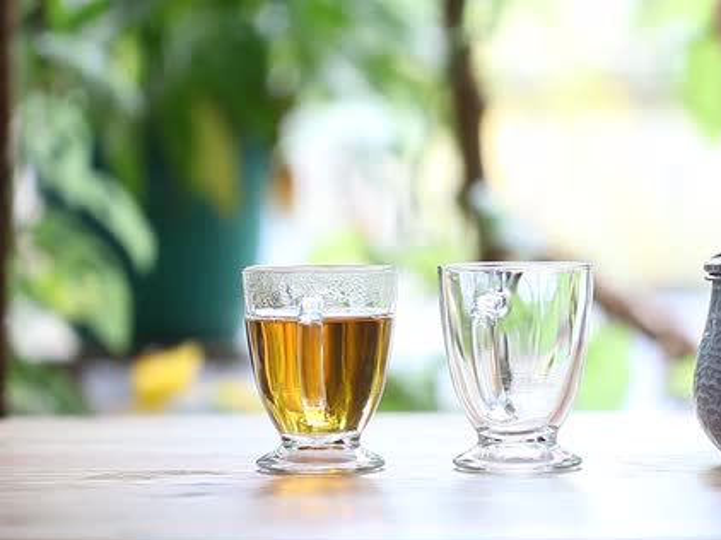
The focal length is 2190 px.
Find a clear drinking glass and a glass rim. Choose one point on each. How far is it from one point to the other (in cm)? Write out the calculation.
Clear drinking glass: at (516, 358), depth ≈ 104.5 cm
Glass rim: at (518, 265), depth ≈ 104.5 cm
Offset across the image ≈ 4.4 cm
Depth offset = 104.5 − 104.5 = 0.0 cm
Total distance = √(offset across the image² + depth offset²) = √(4.4² + 0.0²) = 4.4 cm
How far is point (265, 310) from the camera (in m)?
1.062
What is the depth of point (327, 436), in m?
1.075
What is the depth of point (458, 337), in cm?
105.4
